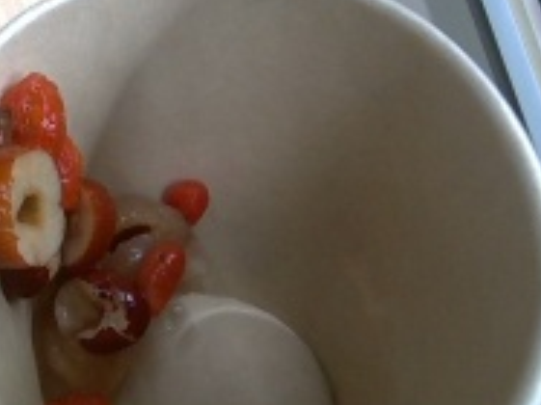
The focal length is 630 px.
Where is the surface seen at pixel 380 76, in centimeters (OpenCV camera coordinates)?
(1.6, -1.9, 9.8)

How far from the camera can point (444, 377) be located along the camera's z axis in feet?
0.299

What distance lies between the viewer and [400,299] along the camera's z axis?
0.107 metres

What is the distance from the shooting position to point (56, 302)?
103mm

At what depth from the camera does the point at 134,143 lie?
0.394 ft

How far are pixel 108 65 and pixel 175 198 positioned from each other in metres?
0.040

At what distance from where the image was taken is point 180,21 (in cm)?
9.8

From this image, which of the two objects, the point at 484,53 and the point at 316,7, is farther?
the point at 484,53

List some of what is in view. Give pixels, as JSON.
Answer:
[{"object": "tilted paper cup", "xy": [287, 270]}]

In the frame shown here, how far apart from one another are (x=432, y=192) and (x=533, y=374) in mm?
32

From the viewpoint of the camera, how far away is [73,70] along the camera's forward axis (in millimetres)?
92

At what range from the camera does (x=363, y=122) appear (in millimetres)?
104

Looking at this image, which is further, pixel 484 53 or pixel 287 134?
pixel 484 53

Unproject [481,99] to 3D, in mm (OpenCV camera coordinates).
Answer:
(26, -13, 87)

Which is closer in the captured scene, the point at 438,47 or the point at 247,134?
the point at 438,47

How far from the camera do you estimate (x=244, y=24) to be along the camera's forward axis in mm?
100

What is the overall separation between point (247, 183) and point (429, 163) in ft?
0.149

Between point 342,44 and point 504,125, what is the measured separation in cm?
2.6
